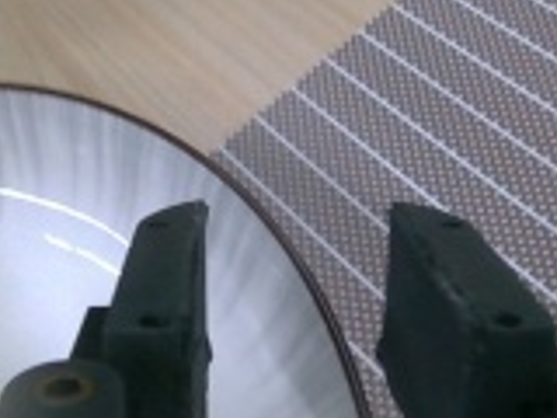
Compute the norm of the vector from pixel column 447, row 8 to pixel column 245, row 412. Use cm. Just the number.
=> 13.3
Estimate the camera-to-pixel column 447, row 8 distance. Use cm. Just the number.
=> 20.9
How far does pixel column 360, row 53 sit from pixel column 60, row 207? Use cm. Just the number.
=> 9.1
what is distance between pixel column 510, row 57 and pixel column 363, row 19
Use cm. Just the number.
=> 4.1
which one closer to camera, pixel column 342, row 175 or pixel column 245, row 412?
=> pixel column 245, row 412
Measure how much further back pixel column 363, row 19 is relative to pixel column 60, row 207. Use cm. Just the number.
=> 4.8
